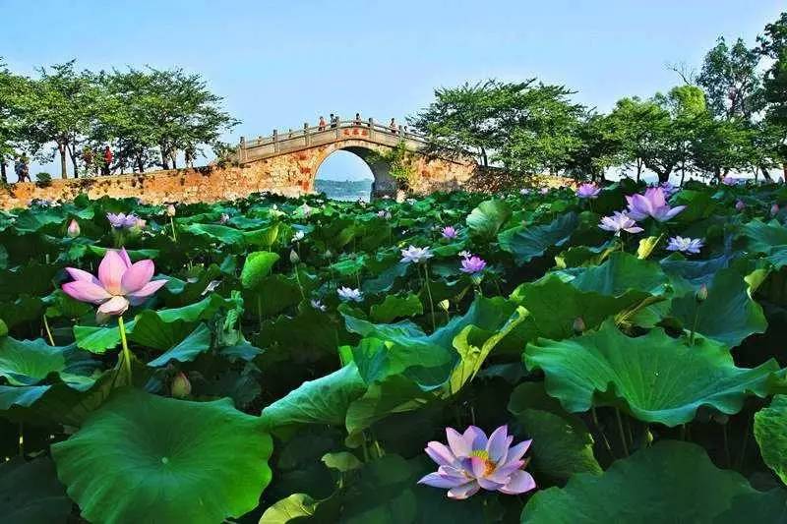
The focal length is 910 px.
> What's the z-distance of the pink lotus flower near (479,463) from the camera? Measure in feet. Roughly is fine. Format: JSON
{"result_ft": 6}
